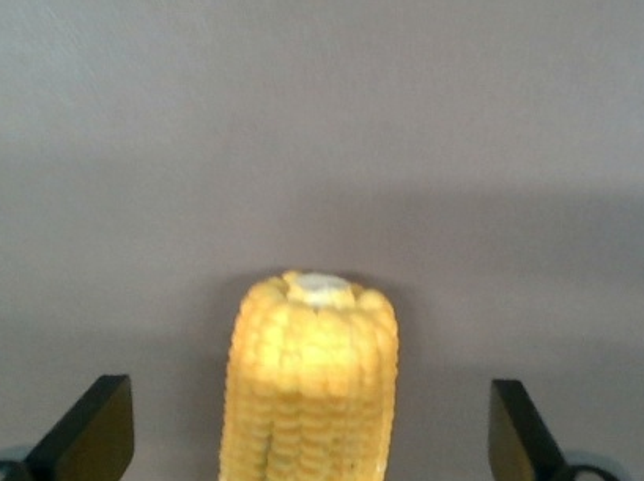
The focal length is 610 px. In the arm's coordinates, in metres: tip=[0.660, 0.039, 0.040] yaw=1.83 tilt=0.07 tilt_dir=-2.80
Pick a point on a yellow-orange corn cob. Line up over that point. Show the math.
Yellow-orange corn cob: at (309, 414)
Where the gripper would land: (316, 393)
Gap right in the image: about -0.003 m
Gap up in the image: about -0.006 m
Image right, in the arm's axes = (cos(yaw), sin(yaw)) = (cos(1.83), sin(1.83)) = (-0.256, 0.967)
Image up, in the arm's axes = (-sin(yaw), cos(yaw)) = (-0.967, -0.256)
Move = gap right * image right + gap up * image up = -0.003 * (-0.256, 0.967) + (-0.006) * (-0.967, -0.256) = (0.007, -0.001) m
Target = tip + move = (0.660, 0.039) + (0.007, -0.001) = (0.667, 0.038) m
Length of the move = sqrt(0.007^2 + (-0.001)^2) = 0.007 m
Lined up before moving (within 0.02 m)? 0.007 < 0.02, so yes
